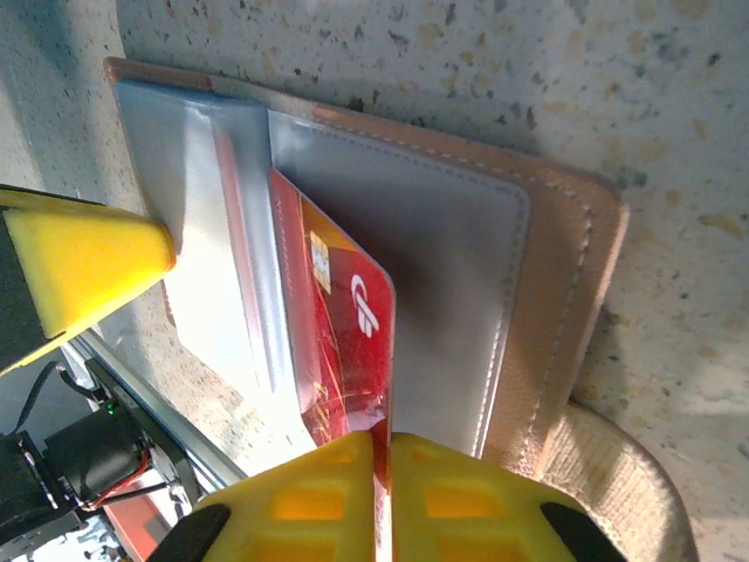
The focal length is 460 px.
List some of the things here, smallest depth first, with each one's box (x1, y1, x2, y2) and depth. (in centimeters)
1. brown leather wallet: [105, 59, 627, 475], 6.5 cm
2. beige knitted fabric: [538, 404, 699, 562], 8.0 cm

